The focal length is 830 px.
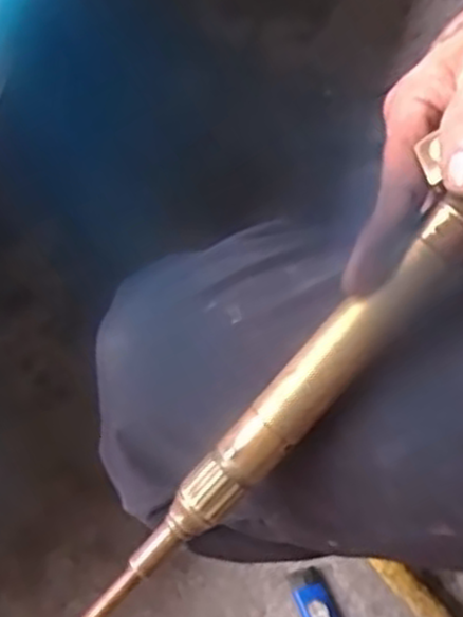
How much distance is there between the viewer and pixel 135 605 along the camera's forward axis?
24.04 inches

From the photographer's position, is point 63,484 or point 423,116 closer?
point 423,116

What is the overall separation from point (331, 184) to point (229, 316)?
0.382m

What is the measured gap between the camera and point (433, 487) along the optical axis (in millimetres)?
385

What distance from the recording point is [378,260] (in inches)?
14.66

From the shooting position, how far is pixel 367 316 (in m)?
0.374

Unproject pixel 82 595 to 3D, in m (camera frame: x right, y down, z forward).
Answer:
(-0.114, 0.220, 0.619)

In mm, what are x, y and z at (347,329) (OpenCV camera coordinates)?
(51, 10, 375)

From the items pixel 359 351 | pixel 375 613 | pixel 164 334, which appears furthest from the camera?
pixel 375 613

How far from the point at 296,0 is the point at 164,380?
1.721 feet

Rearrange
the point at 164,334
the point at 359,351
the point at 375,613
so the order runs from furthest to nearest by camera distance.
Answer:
the point at 375,613 > the point at 164,334 > the point at 359,351

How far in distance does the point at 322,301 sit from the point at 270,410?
0.067 m

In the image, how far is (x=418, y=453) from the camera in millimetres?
384

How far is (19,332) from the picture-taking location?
0.698m

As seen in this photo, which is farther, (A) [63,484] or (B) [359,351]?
(A) [63,484]

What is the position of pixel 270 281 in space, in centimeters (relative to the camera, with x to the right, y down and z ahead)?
(1.9, -1.3, 43.3)

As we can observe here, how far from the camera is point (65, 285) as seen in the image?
2.391 feet

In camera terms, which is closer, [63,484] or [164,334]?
[164,334]

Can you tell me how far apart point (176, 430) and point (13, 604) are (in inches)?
11.73

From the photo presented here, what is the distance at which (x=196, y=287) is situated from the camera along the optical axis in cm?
44.1

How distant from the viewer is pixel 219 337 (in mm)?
418

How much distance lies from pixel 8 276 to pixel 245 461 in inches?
16.21

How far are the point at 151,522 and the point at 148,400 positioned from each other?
0.067m
